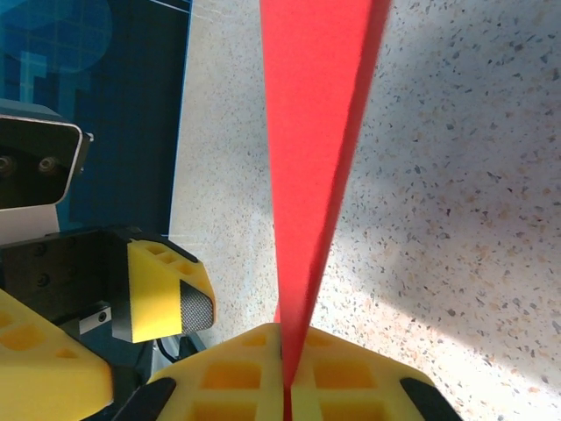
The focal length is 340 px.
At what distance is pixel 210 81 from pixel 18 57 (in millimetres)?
317

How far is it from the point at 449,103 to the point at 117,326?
217 mm

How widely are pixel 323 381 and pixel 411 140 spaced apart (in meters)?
0.153

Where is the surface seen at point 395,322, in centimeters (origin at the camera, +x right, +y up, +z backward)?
(6.4, -6.1, -19.2)

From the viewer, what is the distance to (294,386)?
6.1 centimetres

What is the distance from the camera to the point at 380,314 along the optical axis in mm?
201

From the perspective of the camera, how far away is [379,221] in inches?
8.12

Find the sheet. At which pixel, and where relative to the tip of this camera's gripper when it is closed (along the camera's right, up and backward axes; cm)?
(316,114), offset (0.3, 4.9, 4.4)

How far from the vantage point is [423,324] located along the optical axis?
0.579ft

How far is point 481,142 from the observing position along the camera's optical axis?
15.5 centimetres

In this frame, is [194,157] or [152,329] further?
[194,157]

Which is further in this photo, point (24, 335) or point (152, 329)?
point (152, 329)

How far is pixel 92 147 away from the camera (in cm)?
59.3

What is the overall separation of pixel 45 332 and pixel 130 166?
564 mm

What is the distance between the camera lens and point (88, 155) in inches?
23.32

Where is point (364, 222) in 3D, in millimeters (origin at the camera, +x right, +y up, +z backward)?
(52, -5, -217)

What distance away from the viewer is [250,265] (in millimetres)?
351

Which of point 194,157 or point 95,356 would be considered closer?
point 95,356
